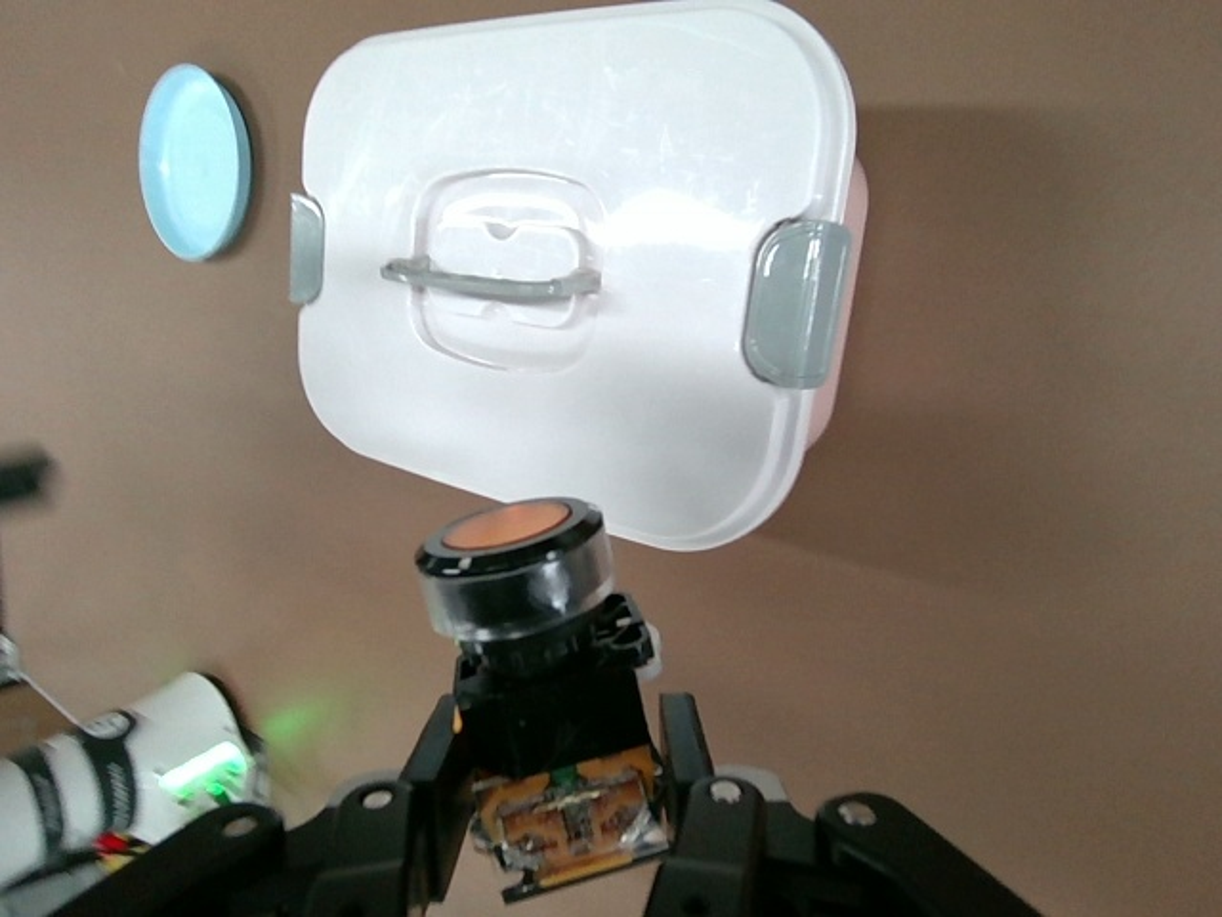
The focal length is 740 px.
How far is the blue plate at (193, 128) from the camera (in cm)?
71.7
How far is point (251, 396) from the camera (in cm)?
77.5
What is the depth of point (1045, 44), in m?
0.36
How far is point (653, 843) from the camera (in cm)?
13.6
